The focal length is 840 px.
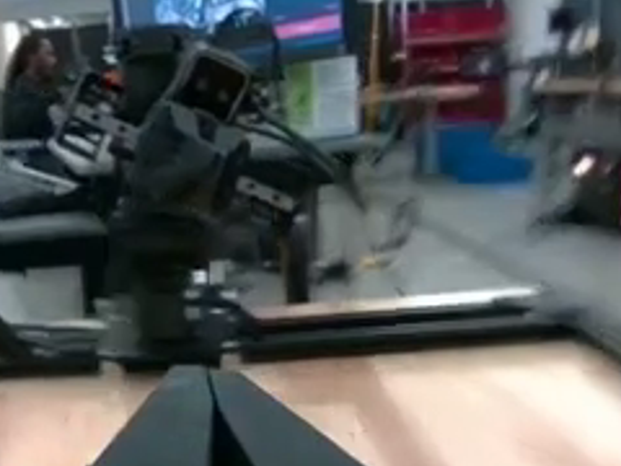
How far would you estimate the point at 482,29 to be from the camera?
571.7cm

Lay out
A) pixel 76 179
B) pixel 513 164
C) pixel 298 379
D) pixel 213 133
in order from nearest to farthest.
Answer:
pixel 213 133, pixel 298 379, pixel 76 179, pixel 513 164

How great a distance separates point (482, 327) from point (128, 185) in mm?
348

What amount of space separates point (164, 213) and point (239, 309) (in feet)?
0.40

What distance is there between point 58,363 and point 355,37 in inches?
22.61

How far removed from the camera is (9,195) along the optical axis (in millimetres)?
1168

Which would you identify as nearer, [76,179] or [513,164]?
[76,179]

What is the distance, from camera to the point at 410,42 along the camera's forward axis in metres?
5.62

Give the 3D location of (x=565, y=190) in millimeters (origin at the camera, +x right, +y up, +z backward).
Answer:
(1419, 240, -5261)

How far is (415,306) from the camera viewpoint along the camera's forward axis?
870 millimetres

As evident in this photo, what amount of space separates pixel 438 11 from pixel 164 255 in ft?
16.95

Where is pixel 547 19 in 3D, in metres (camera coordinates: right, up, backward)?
(1.441, 1.343, -5.766)

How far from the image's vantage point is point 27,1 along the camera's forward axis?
4726 millimetres

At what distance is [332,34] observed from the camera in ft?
3.50

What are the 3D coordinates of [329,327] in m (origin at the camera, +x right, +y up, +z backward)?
(0.015, -0.090, -0.816)

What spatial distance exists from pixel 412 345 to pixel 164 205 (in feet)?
0.85

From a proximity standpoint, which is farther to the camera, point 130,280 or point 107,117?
point 130,280

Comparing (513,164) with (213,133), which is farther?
(513,164)

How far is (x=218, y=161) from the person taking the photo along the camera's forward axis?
566 millimetres

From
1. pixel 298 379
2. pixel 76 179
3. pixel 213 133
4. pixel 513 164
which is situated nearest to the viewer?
pixel 213 133

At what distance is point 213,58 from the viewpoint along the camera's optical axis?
0.61m

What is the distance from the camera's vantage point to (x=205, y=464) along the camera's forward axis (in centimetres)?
7.5

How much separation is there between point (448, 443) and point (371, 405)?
80mm
